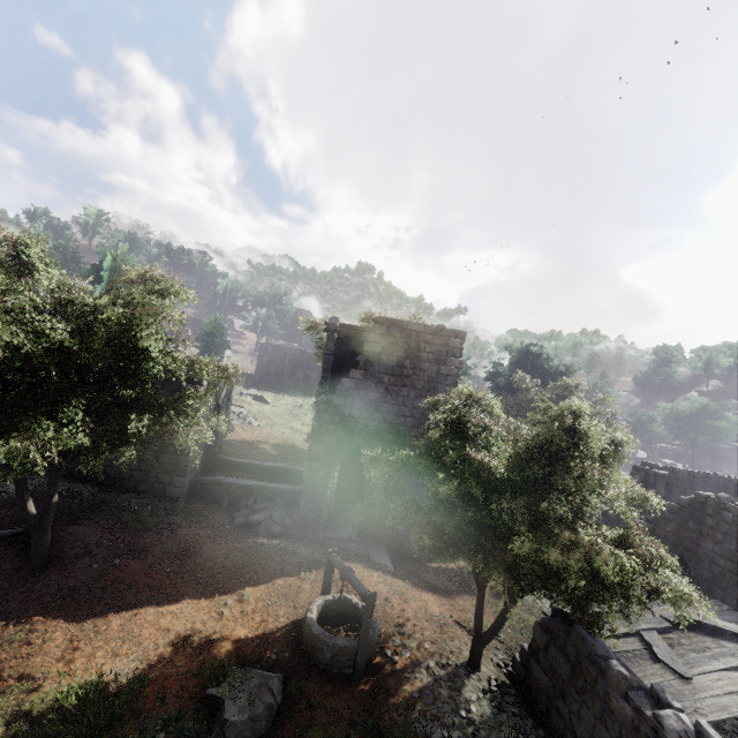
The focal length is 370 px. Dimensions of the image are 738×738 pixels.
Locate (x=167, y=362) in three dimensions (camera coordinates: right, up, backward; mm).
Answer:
(-5087, 160, -9328)

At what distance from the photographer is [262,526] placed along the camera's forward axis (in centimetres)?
1491

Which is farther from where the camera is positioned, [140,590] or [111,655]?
[140,590]

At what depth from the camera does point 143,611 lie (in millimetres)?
9008

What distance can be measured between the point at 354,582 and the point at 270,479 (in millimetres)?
11306

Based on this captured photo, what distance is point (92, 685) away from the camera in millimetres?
7008

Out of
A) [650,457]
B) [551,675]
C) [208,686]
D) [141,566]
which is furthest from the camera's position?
[650,457]

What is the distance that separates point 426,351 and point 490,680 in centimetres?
1113

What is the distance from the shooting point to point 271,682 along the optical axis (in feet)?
25.6

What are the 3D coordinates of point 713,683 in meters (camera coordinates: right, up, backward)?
(8.13, -7.42, -8.72)

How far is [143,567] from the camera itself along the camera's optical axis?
1048 cm

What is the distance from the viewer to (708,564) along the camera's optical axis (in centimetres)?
1466

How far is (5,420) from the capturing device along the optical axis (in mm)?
7828

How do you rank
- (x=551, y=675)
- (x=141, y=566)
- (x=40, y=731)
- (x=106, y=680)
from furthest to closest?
(x=141, y=566) > (x=551, y=675) > (x=106, y=680) > (x=40, y=731)

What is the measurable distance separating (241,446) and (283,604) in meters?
14.4

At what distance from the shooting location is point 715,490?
904 inches

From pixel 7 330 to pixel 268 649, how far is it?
9.09 m

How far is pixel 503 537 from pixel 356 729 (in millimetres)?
5112

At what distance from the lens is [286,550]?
13.3 m

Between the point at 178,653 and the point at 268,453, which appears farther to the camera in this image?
the point at 268,453

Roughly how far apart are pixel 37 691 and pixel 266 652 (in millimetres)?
4368

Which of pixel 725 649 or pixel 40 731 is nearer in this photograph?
pixel 40 731

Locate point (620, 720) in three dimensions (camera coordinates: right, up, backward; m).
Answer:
(4.64, -6.47, -6.80)
